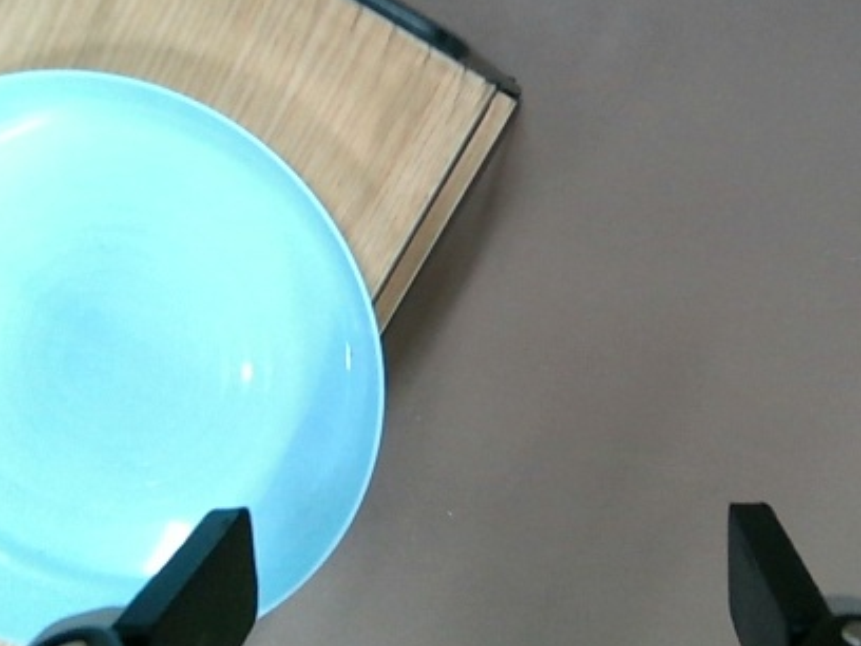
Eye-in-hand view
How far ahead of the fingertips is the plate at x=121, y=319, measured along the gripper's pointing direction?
97 mm
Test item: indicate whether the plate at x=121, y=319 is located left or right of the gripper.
left
